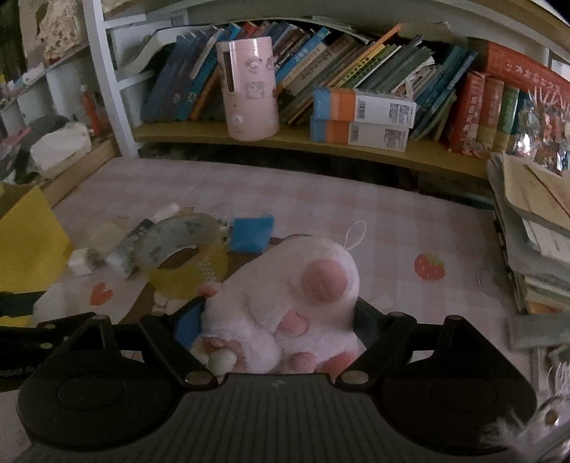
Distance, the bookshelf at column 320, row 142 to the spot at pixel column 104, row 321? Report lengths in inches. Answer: 14.8 inches
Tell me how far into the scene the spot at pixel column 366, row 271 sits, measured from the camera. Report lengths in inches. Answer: 10.1 inches
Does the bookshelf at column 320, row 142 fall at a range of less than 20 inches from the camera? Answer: yes
